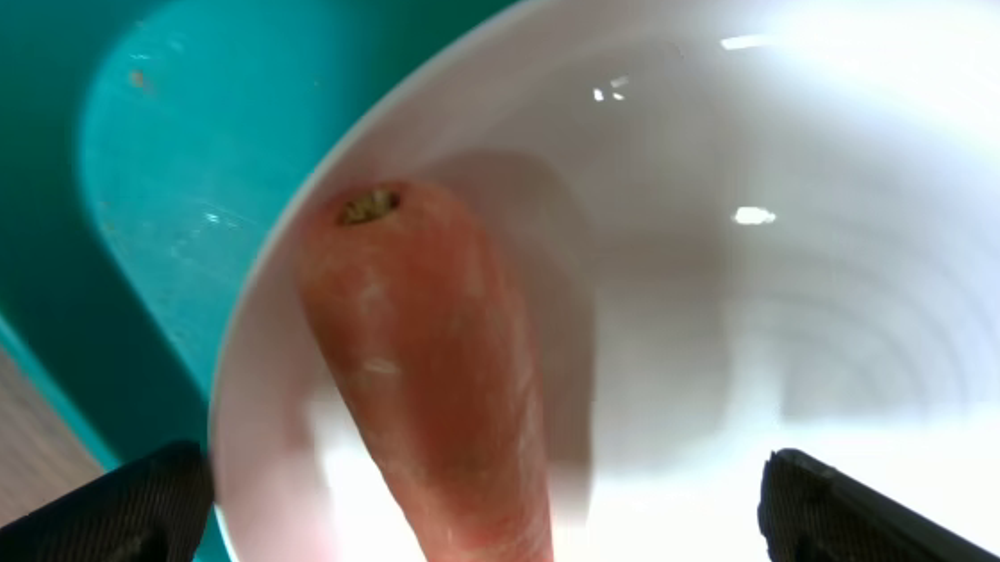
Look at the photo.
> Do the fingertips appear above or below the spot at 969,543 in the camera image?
above
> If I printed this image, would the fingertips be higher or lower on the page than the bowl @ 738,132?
lower
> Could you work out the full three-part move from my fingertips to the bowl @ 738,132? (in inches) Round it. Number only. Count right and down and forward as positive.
2, -2, 1
